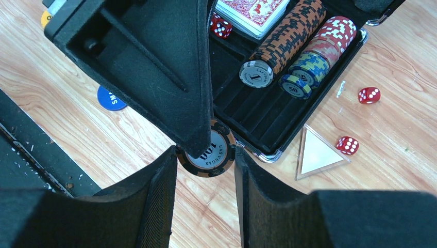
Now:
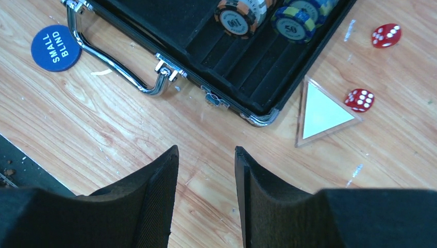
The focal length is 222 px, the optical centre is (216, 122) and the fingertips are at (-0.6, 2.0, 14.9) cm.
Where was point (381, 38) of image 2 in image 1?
[364, 97]
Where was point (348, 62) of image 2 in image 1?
[339, 114]
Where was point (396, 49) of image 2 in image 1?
[378, 106]
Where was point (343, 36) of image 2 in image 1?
[335, 93]
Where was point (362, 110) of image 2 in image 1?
[349, 154]
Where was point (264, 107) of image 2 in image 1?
[270, 148]
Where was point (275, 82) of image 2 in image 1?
[280, 129]
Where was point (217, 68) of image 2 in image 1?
[236, 116]
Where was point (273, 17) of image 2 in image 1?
[280, 80]
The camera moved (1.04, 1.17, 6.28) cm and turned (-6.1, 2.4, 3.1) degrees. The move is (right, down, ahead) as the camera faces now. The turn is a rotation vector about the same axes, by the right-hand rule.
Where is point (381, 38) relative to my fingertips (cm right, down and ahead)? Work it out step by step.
In image 1: (364, 97)
Lens distortion: small
Corrected for the turn = (364, 97) rotated by (6.1, -2.4, -3.1) degrees = (351, 66)
Disparity in x = 351 - 381 = -30 px
Pixels from centre = 351 - 216 = 135 px
Depth = (focal length × move right - pixels from centre × move ahead) / disparity = (222 × 1.04 - 135 × 6.28) / (-30) = (230.88 - 847.8) / (-30) = -616.92 / (-30) = 20.6 cm
Right of the camera ≈ 15.5 cm
Down from the camera ≈ -7.9 cm
Offset = (right, down, depth) - fingertips = (15.5, -7.9, 20.6) - (-0.6, 2.0, 14.9) = (16.1, -9.9, 5.7) cm
Is that point where the fingertips would close? no
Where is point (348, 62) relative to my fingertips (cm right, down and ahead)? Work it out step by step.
In image 1: (339, 114)
Lens distortion: small
Corrected for the turn = (339, 114) rotated by (6.1, -2.4, -3.1) degrees = (327, 84)
Disparity in y = 84 - 62 = 22 px
Pixels from centre = 84 - 122 = -38 px
Depth = (focal length × move down - pixels from centre × move ahead) / disparity = (222 × 1.17 - (-38) × 6.28) / 22 = (259.74 - (-238.64)) / 22 = 498.38 / 22 = 22.7 cm
Right of the camera = (x - centre x) × depth / focal length = (348 - 216) × 22.7 / 222 = 13.5 cm
Down from the camera = (y - centre y) × depth / focal length = (62 - 122) × 22.7 / 222 = -6.1 cm
Offset = (right, down, depth) - fingertips = (13.5, -6.1, 22.7) - (-0.6, 2.0, 14.9) = (14.1, -8.1, 7.8) cm
Is that point where the fingertips would close? no
